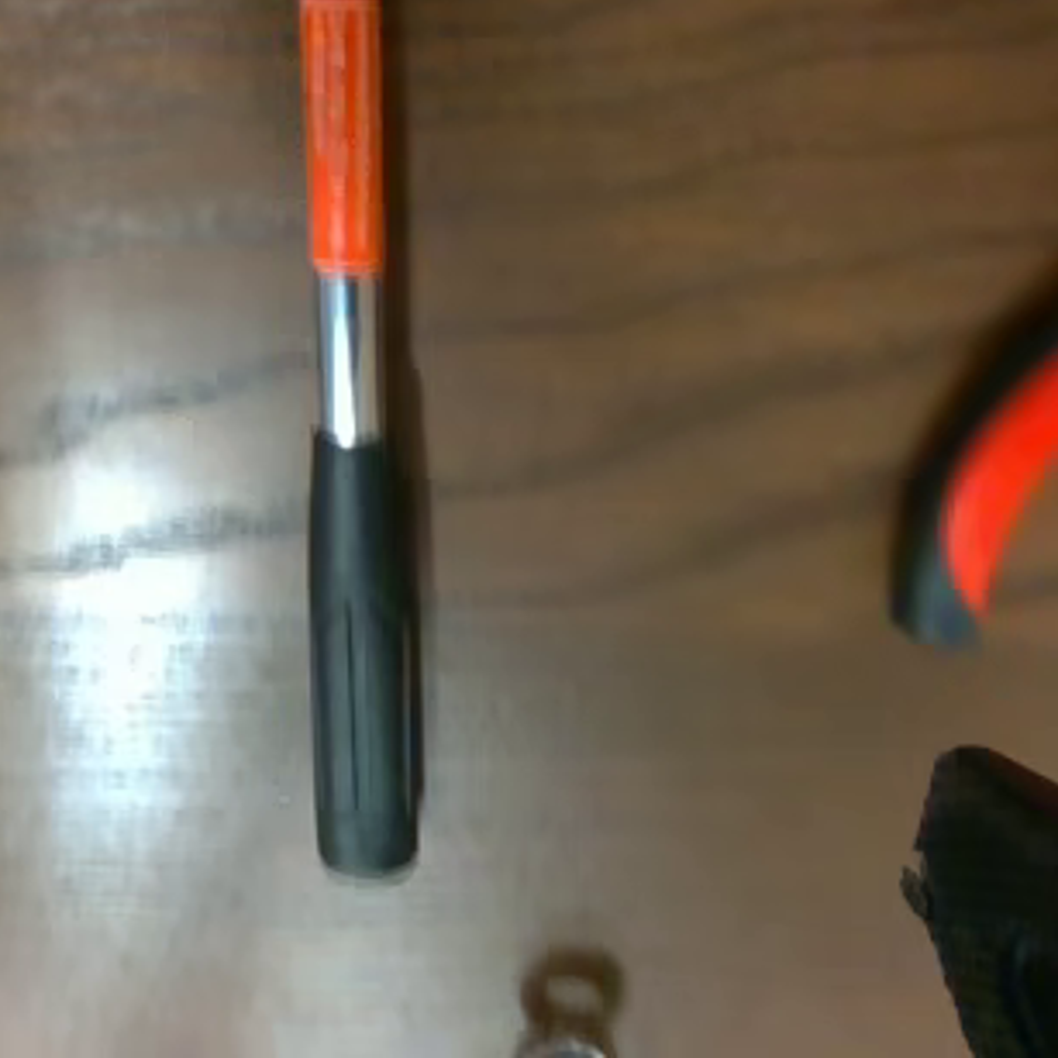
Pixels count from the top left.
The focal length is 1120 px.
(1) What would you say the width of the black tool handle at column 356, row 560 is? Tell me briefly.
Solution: About 1.6 cm, judging by the image.
